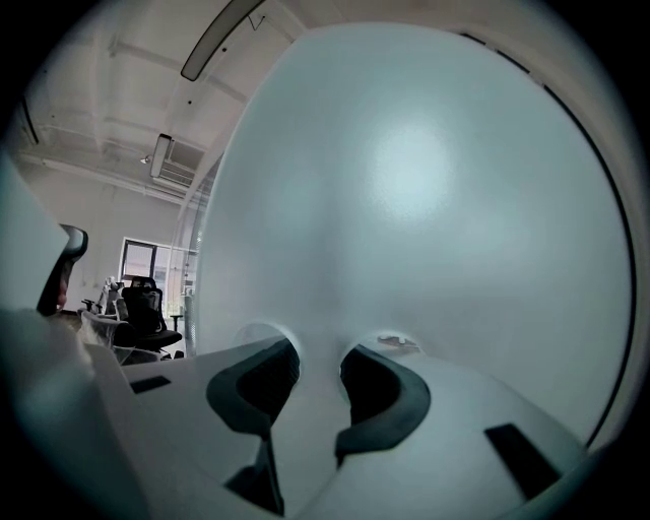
Q: Of the spot at pixel [201, 146] and the spot at pixel [195, 169], which one is farther from the camera?
A) the spot at pixel [195, 169]
B) the spot at pixel [201, 146]
A: A
Q: What's the distance from my viewpoint to the spot at pixel [204, 145]?
A) 2.22 metres
B) 0.62 metres
C) 1.17 metres
D) 4.23 metres
A: A
Q: What is the true 3D distance from the spot at pixel [201, 146] to the spot at pixel [195, 169]?
A) 0.61 metres
B) 2.92 metres
C) 1.03 metres
D) 1.73 metres
A: A
